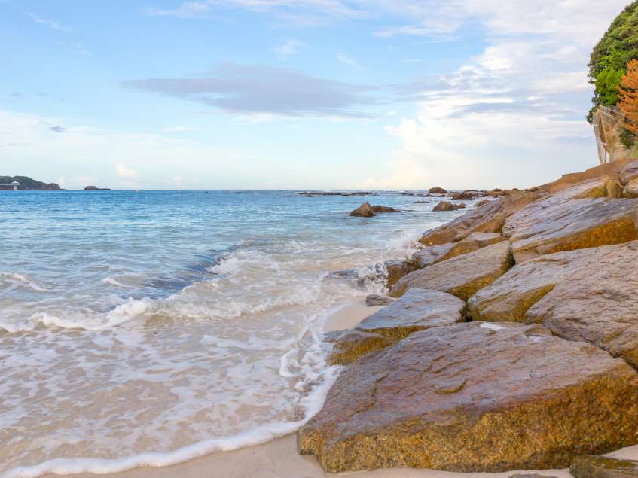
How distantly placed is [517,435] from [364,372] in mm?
1612

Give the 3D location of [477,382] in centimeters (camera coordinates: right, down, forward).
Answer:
(123, 111, 368)

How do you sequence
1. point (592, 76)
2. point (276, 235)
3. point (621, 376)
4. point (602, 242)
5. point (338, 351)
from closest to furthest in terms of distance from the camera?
point (621, 376) < point (338, 351) < point (602, 242) < point (276, 235) < point (592, 76)

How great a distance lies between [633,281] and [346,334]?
3.23 m

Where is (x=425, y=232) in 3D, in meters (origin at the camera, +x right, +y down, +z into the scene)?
(4.61, -0.30, 20.59)

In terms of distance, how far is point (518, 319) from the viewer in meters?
5.09

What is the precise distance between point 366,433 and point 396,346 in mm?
1444

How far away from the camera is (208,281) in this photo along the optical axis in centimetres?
1112

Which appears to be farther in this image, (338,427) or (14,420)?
(14,420)

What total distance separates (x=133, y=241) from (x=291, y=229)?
8774mm

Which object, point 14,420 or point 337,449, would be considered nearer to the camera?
point 337,449

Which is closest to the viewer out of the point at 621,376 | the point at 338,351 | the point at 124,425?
the point at 621,376

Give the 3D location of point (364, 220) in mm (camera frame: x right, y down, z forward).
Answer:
(3142, -1242, 32423)

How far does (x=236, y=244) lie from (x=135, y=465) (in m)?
16.1

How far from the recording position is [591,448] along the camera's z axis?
125 inches

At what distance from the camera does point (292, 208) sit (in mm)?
52856

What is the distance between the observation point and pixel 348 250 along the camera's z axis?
55.6 ft

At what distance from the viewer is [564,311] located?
4455 mm

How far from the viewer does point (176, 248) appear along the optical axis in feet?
58.9

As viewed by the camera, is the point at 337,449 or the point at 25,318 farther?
the point at 25,318

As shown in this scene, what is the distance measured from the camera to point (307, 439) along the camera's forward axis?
3.81 metres

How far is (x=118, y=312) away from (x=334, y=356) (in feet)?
14.6

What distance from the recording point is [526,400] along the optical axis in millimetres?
3249
